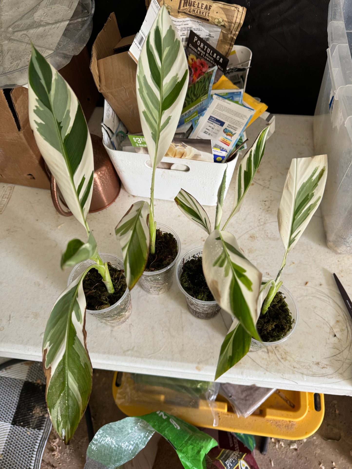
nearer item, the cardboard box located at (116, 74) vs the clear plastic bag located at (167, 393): The cardboard box
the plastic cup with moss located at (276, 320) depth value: 24.4 inches
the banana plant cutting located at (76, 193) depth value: 20.7 inches
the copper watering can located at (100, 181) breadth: 5.4 inches
